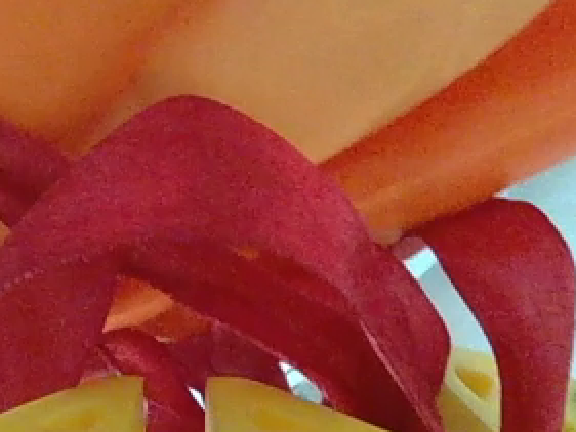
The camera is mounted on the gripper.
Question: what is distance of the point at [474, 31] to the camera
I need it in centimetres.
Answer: Maybe 9.1 cm.

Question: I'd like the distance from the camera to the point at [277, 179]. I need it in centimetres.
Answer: 8.2 cm.

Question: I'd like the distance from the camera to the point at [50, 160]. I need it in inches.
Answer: Roughly 3.4 in from the viewpoint.

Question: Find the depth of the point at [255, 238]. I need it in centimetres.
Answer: That's 7.6 cm.

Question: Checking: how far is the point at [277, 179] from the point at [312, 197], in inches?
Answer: Roughly 0.2 in.

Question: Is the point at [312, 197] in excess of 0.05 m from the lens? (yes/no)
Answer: yes

